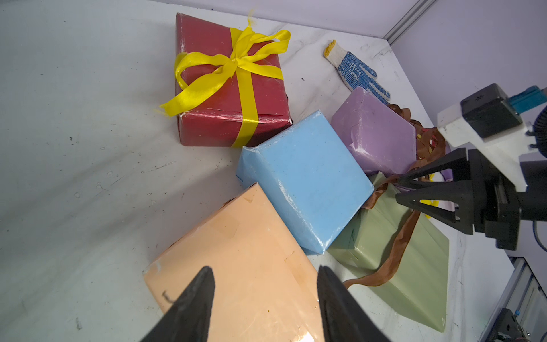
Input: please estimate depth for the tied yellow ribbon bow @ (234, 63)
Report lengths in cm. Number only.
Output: 22.6
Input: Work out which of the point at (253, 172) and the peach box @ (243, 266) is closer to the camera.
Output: peach box @ (243, 266)
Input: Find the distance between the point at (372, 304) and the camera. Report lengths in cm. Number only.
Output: 29.5
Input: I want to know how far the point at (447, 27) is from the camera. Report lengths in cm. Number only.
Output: 56.2
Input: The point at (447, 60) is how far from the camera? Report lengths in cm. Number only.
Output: 57.4
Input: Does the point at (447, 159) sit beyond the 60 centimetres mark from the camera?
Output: no
